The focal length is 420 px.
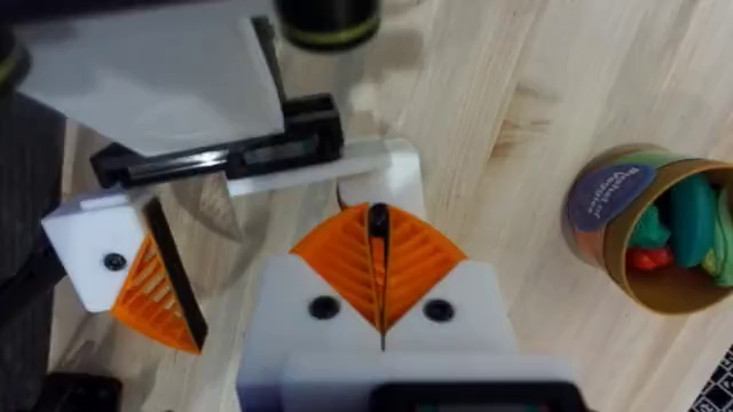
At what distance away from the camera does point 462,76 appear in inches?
14.57

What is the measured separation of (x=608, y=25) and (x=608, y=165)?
4.95 inches

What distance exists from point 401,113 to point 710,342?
49.8cm

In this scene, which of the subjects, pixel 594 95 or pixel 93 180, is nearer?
pixel 93 180

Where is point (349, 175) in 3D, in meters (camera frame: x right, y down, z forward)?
(-0.010, -0.011, 0.198)

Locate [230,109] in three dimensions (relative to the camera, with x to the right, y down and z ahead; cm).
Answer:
(-4.7, -3.0, 13.9)

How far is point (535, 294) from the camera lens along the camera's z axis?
46.1cm

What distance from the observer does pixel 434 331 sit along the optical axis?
0.436ft

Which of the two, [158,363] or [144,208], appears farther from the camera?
[158,363]

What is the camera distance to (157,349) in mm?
421

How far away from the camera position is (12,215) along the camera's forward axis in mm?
1193

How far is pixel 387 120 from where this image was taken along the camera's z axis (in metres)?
0.37

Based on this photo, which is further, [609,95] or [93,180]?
[609,95]

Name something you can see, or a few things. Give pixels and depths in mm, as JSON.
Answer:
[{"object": "all-white angular plastic holder", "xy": [394, 166], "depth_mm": 196}, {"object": "brown-orange round bucket", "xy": [657, 229], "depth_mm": 358}]

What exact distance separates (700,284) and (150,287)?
1.493 ft

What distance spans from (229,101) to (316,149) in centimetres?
5.4

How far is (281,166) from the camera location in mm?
180

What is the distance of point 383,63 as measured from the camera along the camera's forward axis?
1.171 feet
